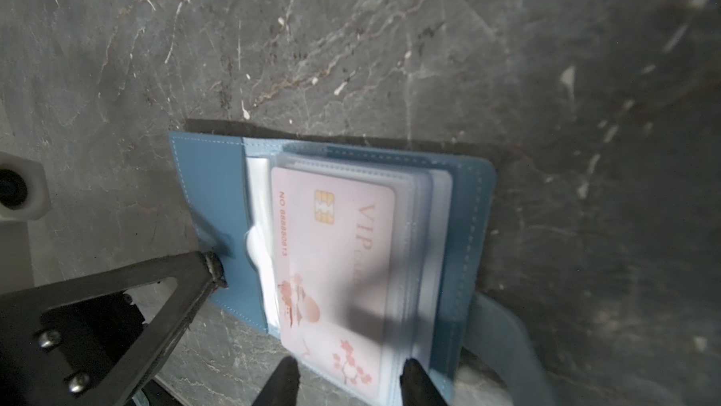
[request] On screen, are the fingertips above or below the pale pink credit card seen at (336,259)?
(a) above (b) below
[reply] (b) below
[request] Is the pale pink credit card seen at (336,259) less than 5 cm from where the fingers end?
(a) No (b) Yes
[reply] (b) Yes
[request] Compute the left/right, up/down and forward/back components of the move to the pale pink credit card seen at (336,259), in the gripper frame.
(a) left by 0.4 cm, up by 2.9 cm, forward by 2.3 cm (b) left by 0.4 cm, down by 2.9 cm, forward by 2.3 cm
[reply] (a) left by 0.4 cm, up by 2.9 cm, forward by 2.3 cm
